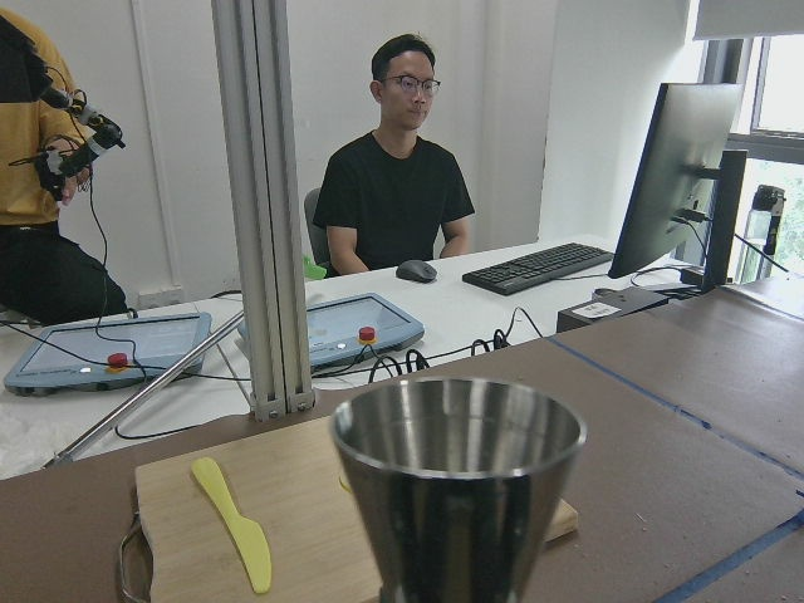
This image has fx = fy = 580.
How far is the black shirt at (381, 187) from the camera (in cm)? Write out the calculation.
Real size ≈ 40.3 cm
Edge pixels: (337, 151), (437, 232)
Size in pixels = √((437 − 337)² + (232 − 151)²) = 129 px
Depth = focal length × real size / size in pixels = 580 × 40.3 / 129 = 181.2 cm
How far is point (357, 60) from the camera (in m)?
2.548
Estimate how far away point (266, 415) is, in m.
0.639
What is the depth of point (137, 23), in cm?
209.3
